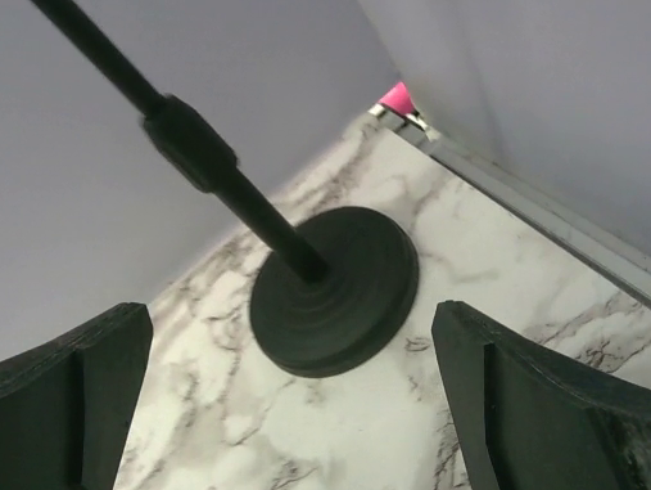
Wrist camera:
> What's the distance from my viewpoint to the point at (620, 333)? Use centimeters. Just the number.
21.3
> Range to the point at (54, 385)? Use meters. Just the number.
0.094
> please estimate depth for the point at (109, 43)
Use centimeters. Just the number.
18.5
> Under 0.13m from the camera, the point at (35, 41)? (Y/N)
N.
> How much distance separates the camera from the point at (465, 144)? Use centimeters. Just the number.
35.6
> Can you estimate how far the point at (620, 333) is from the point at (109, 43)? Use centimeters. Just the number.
23.5
